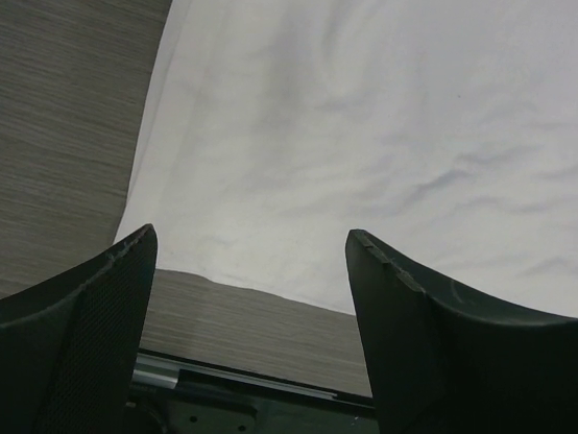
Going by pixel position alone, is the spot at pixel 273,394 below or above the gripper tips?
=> Below.
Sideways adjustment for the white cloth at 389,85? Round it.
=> Right: 8 centimeters.
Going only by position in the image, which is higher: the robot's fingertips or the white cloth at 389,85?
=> The white cloth at 389,85.
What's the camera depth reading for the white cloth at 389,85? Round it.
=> About 26 centimeters.
